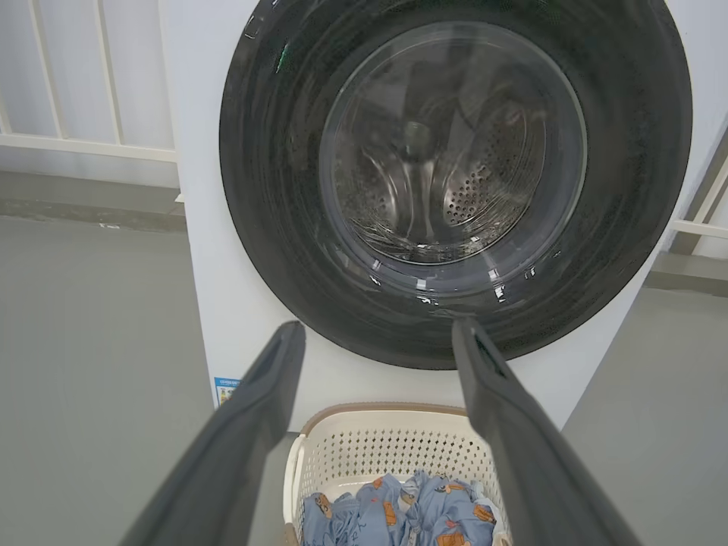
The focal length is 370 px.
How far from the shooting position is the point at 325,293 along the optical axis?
0.45 meters

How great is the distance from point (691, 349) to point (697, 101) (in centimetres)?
91.6

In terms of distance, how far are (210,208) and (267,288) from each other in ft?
0.37

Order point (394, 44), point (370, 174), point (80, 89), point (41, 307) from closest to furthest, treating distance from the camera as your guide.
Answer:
1. point (394, 44)
2. point (370, 174)
3. point (41, 307)
4. point (80, 89)

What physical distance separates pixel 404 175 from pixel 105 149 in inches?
45.78

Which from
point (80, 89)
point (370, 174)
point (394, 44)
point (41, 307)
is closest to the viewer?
point (394, 44)

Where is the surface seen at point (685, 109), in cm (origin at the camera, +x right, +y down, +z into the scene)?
(30.5, -15.6, 32.3)

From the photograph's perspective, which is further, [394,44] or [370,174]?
[370,174]

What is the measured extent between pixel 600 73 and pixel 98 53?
129.9cm

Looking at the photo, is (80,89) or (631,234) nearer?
(631,234)

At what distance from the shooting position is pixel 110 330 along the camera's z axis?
81.6 centimetres

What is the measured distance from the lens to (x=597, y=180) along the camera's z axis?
0.38 m

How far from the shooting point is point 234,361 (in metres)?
0.53

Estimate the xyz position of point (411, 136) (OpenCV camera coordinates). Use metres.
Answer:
(0.055, -0.156, 0.425)

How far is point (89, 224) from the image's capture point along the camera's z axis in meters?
1.20

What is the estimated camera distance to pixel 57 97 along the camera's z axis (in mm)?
1112

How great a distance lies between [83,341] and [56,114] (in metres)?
0.79

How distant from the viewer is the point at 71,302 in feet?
2.89

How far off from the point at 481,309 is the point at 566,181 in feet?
0.60

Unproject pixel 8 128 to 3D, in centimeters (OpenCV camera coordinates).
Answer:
(-108.2, -44.1, 114.9)

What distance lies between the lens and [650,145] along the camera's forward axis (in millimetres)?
346

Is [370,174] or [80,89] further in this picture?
[80,89]

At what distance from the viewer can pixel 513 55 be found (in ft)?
1.17
